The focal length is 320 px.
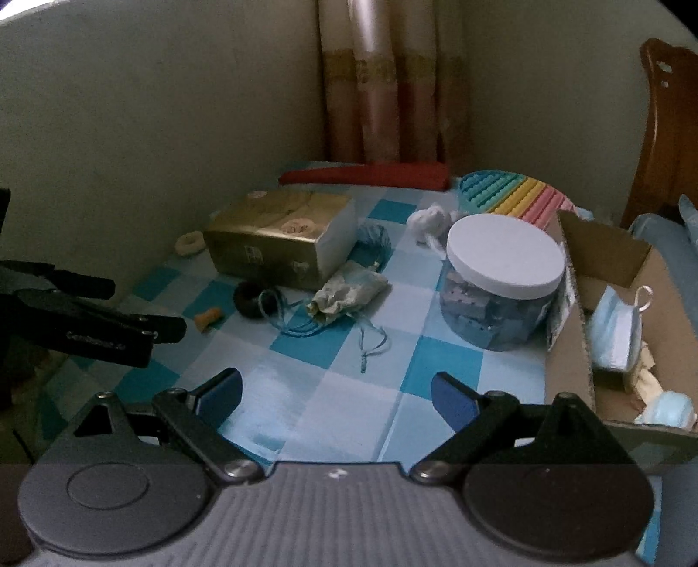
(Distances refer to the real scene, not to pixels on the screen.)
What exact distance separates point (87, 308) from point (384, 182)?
0.445m

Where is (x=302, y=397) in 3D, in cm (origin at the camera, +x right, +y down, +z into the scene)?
(-2.6, 7.2, 23.1)

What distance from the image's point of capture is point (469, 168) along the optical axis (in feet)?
3.281

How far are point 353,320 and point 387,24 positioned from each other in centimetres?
53.9

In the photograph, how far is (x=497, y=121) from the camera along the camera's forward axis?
92.5 cm

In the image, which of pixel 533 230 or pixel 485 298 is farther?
pixel 533 230

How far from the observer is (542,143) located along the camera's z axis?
0.891 m

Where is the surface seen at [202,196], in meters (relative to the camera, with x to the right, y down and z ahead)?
(-0.199, -0.150, 0.432)

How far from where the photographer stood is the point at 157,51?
0.268 meters

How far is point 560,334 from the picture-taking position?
0.199 metres

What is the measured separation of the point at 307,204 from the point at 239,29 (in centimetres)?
35.7

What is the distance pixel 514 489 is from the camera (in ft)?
0.146

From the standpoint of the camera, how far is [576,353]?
0.163m

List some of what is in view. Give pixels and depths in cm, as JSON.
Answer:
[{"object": "mask", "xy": [615, 330], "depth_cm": 18.4}, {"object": "carton", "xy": [570, 378], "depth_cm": 16.2}]

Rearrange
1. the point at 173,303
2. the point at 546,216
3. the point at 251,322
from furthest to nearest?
the point at 546,216
the point at 173,303
the point at 251,322

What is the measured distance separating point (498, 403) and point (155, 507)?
0.089 metres

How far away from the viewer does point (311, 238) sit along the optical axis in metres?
0.273

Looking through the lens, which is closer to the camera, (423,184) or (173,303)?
(173,303)
